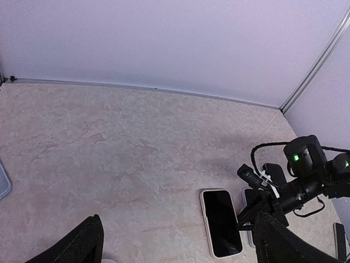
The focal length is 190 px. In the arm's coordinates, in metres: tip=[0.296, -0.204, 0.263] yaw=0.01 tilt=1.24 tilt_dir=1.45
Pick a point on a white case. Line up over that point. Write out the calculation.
White case: at (221, 221)
Spot straight below the gripper: (126, 261)
Offset right in the picture ≈ 0.186 m
Offset up in the picture ≈ 0.085 m
Picture right, in the arm's axes = (cos(yaw), sin(yaw)) = (cos(0.01), sin(0.01)) = (1.000, 0.010)
Picture up, in the arm's axes = (-sin(yaw), cos(yaw)) = (-0.010, 1.000)
Move = offset right × picture right + offset up × picture up = 0.186 × (1.000, 0.010) + 0.085 × (-0.010, 1.000) = (0.185, 0.087) m
New position = tip + move = (0.296, -0.204) + (0.185, 0.087) = (0.481, -0.117) m
Distance to move = √(0.185² + 0.087²) = 0.204 m
Lined up to begin with (within 0.02 m)? 0.204 ≥ 0.02, so no
